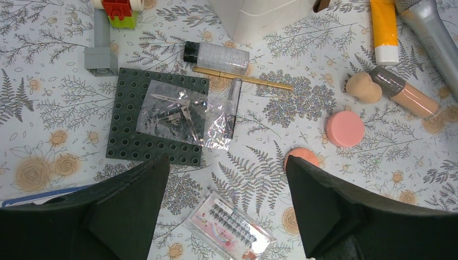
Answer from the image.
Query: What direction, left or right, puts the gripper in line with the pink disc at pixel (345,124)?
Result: Easy: right.
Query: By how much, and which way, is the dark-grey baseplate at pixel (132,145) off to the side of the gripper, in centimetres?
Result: Around 12.9 centimetres to the left.
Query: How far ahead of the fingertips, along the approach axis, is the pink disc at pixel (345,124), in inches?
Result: Approx. 6.0 inches.
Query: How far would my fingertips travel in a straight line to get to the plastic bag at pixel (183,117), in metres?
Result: Close to 0.181 metres.
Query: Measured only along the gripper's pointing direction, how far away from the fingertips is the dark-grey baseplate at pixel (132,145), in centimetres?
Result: That'd be 10.4 centimetres.
